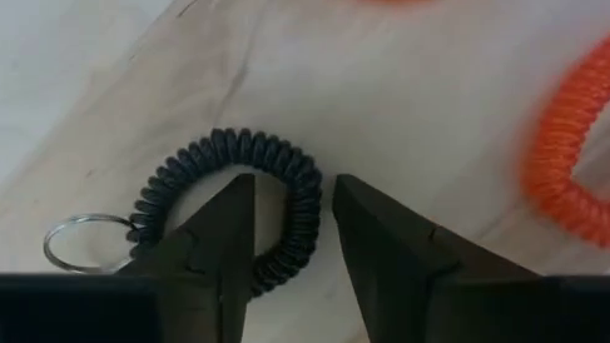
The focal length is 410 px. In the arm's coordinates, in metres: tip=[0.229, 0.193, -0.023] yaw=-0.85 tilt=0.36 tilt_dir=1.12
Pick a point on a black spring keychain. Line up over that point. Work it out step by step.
Black spring keychain: at (303, 202)
Going straight down, the gripper lands at: (299, 194)
Gap right in the picture ~ 0.001 m
Gap up in the picture ~ 0.000 m
Picture right, in the arm's axes = (cos(yaw), sin(yaw)) = (cos(-0.85), sin(-0.85)) = (0.660, -0.751)
Picture up, in the arm's axes = (-sin(yaw), cos(yaw)) = (0.751, 0.660)
Move = gap right * picture right + gap up * picture up = 0.001 * (0.660, -0.751) + 0.000 * (0.751, 0.660) = (0.001, -0.001) m
New position = tip + move = (0.229, 0.193) + (0.001, -0.001) = (0.230, 0.192) m
Distance to move = sqrt(0.001**2 + (-0.001)**2) = 0.001 m
Already lined up (within 0.02 m)? 0.001 < 0.02, so yes
